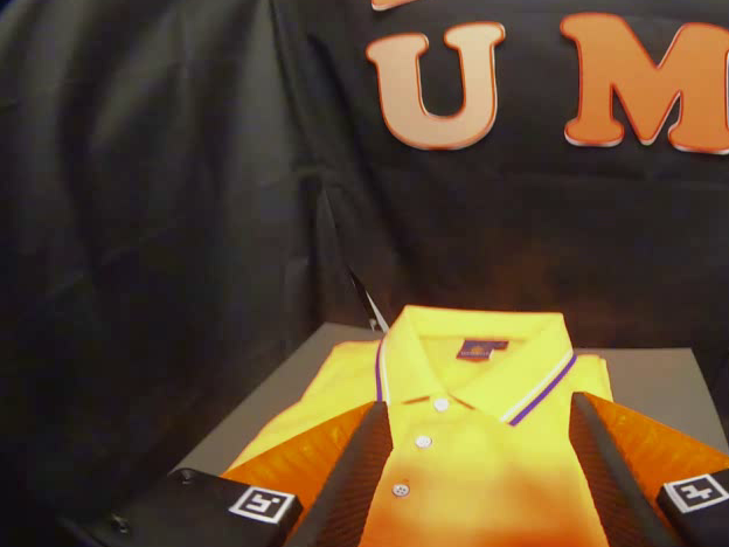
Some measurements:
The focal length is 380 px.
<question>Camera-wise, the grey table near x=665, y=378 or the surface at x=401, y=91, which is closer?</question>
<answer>The grey table near x=665, y=378 is closer to the camera.</answer>
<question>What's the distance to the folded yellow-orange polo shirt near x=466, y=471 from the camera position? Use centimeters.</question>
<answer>20.8 centimetres from the camera.</answer>
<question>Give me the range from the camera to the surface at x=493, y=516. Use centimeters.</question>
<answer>Roughly 16.7 centimetres.</answer>
